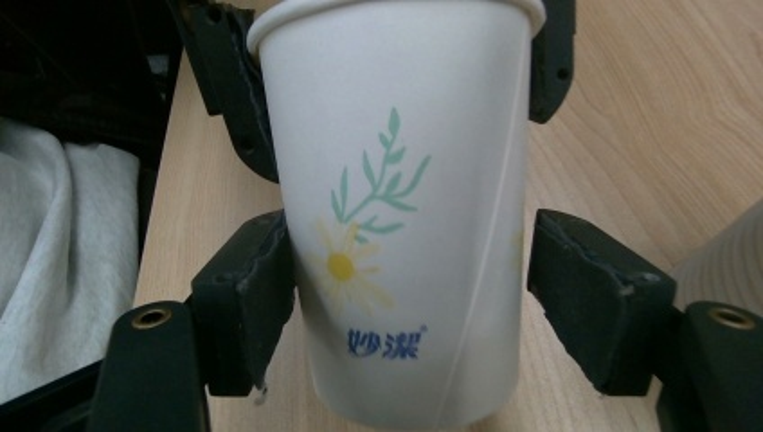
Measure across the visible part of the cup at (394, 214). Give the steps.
Physical span: about 4.7 cm
Edges: (287, 214), (522, 214)
Apparent span = 522 - 287 = 235 px
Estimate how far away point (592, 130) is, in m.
0.201
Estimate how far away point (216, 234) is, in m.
0.209
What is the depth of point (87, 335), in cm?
19.0
